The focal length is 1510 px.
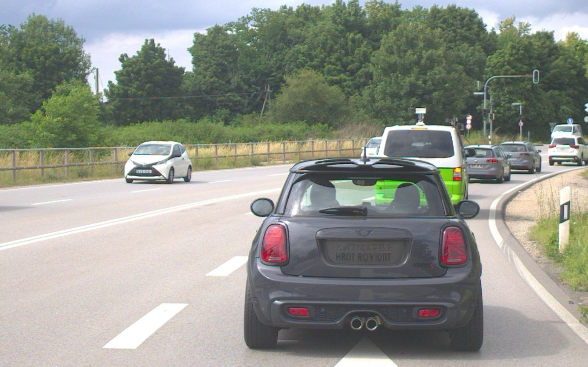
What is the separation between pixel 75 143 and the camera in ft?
219

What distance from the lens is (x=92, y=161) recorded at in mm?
55832

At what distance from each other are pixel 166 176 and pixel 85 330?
132 ft

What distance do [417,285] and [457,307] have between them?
0.31 metres

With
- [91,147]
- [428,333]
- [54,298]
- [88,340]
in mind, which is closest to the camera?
[428,333]

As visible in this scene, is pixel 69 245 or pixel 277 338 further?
pixel 69 245

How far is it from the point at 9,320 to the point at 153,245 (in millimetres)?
9712

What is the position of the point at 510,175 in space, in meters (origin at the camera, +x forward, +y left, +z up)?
(55.70, -8.02, 0.31)

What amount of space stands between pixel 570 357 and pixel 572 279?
617cm

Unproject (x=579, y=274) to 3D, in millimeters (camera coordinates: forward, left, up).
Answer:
(17744, -3366, -1061)

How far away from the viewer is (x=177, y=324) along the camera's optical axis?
41.9 feet

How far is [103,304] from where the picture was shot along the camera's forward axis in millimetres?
14313

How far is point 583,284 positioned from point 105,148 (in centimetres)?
5303

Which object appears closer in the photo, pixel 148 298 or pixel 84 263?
pixel 148 298

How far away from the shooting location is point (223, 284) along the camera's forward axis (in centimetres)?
1626

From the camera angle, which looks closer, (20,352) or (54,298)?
(20,352)

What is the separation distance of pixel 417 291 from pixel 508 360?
3.96 feet

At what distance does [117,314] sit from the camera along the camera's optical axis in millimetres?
13396

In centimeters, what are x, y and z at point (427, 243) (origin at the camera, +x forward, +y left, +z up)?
(1013, -90, -40)

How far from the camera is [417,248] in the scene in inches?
397

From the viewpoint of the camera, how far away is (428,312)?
1006cm

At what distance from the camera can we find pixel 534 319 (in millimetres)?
13382

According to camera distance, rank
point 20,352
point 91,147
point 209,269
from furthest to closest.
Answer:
point 91,147, point 209,269, point 20,352
